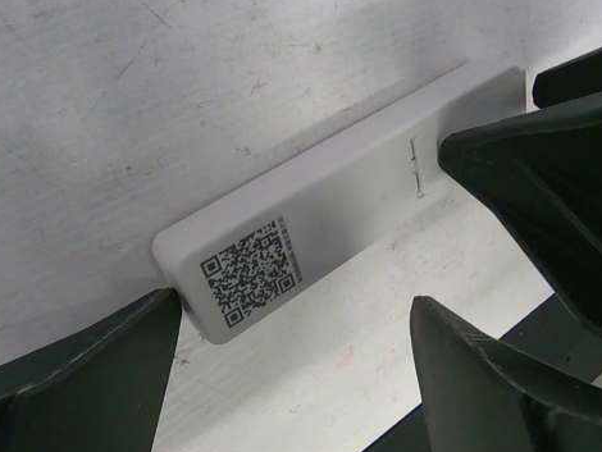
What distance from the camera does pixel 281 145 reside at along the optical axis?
166mm

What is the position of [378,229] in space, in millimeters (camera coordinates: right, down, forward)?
(27, 1, 173)

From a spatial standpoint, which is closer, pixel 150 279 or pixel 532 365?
pixel 532 365

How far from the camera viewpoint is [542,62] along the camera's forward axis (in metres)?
0.229

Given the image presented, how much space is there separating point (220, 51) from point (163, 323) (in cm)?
7.7

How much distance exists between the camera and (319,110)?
0.170m

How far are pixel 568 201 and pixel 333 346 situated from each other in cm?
11.2

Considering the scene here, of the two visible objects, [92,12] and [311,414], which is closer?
[92,12]

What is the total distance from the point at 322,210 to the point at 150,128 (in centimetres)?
5.5

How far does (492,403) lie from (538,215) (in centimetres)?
8.7

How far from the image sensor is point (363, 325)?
0.219 metres

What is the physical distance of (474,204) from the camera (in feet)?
0.773

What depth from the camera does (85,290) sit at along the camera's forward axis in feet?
0.472

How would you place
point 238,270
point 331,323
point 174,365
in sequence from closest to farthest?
point 238,270 → point 174,365 → point 331,323

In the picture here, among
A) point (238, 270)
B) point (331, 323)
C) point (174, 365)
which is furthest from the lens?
point (331, 323)

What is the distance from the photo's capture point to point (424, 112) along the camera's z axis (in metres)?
0.171

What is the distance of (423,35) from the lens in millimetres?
184

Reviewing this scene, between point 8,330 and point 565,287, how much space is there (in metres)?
0.156

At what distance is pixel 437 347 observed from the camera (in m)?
0.119

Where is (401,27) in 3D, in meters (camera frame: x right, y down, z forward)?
(0.035, -0.069, 0.178)

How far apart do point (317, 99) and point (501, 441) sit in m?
0.120

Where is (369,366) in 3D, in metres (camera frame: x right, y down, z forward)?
(0.032, 0.065, 0.231)
